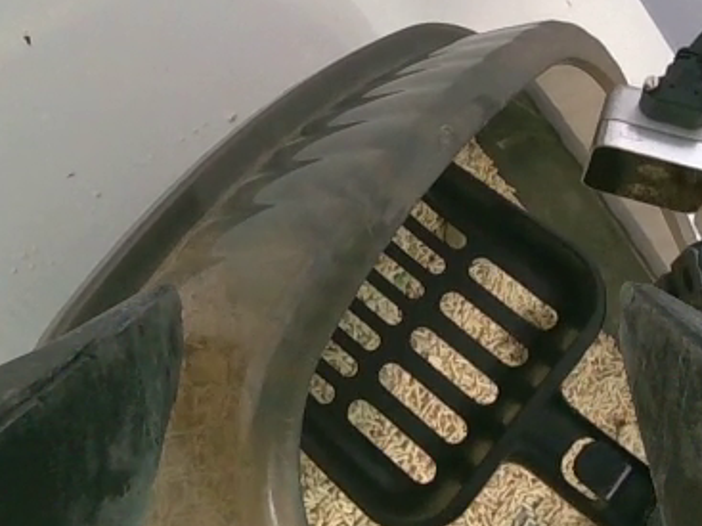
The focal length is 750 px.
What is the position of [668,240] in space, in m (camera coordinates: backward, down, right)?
(-0.300, -0.009, 0.132)

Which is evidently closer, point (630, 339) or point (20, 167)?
point (630, 339)

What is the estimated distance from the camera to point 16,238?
0.229m

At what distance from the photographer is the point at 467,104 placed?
193mm

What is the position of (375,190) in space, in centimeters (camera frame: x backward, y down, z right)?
(-16.7, -1.6, 0.6)

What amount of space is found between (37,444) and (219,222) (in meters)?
0.084

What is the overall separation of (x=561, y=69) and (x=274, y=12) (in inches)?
4.94

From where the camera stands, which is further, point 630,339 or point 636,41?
point 636,41

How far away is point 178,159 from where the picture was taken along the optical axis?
0.268 metres

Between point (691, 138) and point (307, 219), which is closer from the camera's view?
point (307, 219)

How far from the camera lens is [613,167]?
23.4 cm

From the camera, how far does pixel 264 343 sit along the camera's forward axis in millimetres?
142

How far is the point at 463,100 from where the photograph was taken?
19.2 centimetres

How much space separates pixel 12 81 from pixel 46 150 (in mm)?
24

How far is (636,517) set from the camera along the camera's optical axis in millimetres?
193

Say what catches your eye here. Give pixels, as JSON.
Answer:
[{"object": "black slotted scoop", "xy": [444, 343]}]

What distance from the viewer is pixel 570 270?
0.242 metres
